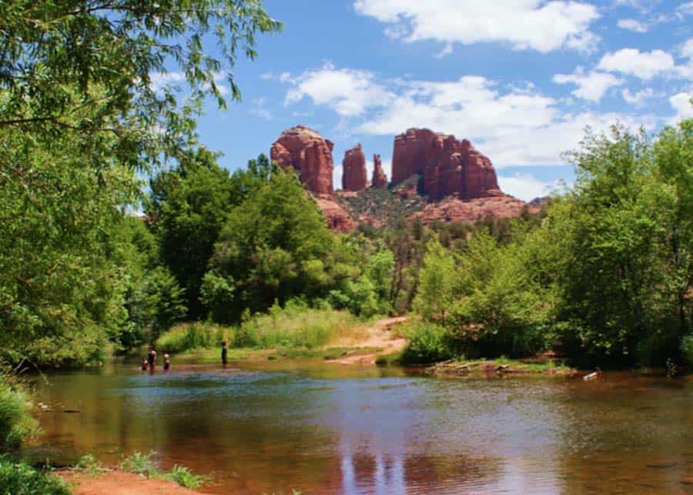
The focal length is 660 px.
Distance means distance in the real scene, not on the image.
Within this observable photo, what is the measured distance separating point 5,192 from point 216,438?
26.2 feet

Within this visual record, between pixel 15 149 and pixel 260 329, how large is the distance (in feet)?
119

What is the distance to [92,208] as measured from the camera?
360 inches

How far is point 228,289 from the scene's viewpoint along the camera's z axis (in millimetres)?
50250

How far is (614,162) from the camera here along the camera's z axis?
1127 inches

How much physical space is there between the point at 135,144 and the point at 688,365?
23351mm

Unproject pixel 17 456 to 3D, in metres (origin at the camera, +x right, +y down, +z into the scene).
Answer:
(-5.75, 3.66, 11.52)

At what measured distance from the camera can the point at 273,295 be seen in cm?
5056

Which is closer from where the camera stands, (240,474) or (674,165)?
(240,474)

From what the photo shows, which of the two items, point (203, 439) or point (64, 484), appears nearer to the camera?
point (64, 484)

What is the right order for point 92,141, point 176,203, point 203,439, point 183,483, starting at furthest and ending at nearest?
point 176,203, point 203,439, point 183,483, point 92,141

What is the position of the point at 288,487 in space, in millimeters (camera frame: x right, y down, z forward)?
(-898, 3709, 10180)

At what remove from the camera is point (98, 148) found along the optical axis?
7.45 metres

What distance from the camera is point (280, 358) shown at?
3912 centimetres

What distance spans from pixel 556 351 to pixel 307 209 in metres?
27.8

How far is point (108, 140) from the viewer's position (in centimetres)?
775

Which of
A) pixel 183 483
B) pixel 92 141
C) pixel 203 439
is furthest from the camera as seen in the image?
pixel 203 439

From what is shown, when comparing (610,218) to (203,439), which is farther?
(610,218)

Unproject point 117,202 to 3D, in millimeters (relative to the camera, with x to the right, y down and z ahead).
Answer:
(-3966, -786, 11414)

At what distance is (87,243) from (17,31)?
5.93 metres

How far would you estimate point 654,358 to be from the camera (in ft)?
84.4

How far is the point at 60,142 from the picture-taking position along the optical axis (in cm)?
762

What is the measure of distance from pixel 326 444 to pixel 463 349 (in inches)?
714
